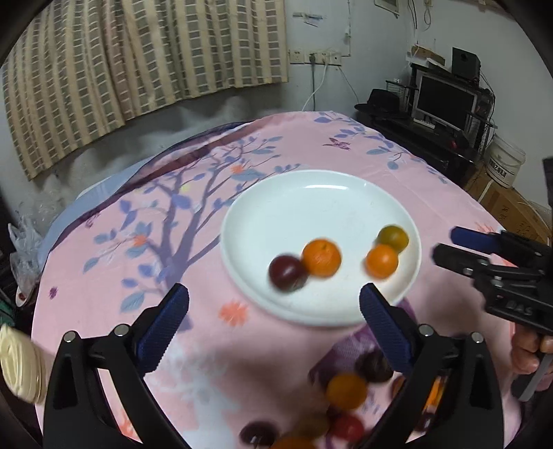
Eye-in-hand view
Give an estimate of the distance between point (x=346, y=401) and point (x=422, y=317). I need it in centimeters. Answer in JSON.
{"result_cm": 13.5}
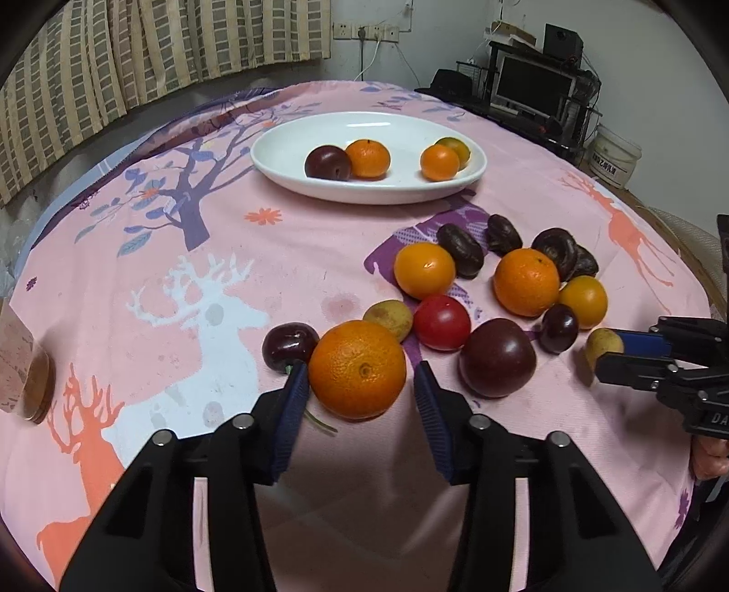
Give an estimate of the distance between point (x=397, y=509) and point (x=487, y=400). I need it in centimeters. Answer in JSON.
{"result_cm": 7.0}
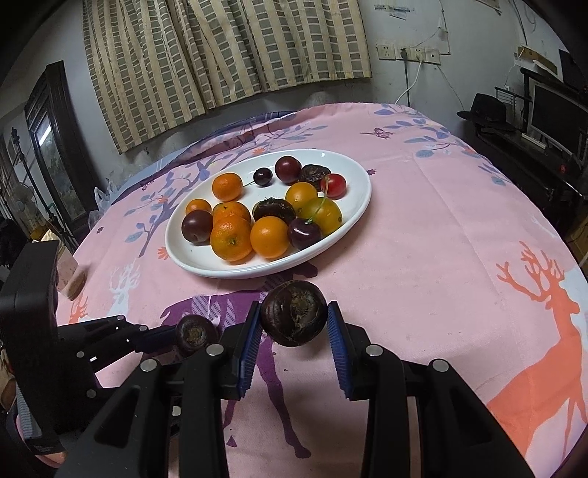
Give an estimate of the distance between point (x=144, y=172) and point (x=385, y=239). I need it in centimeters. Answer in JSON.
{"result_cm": 66.5}
